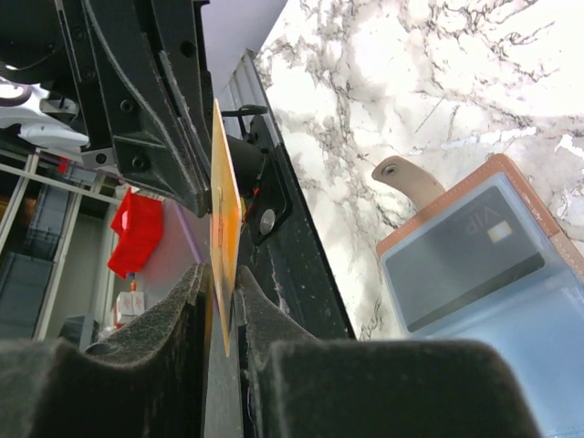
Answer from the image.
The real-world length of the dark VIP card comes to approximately 8 centimeters.
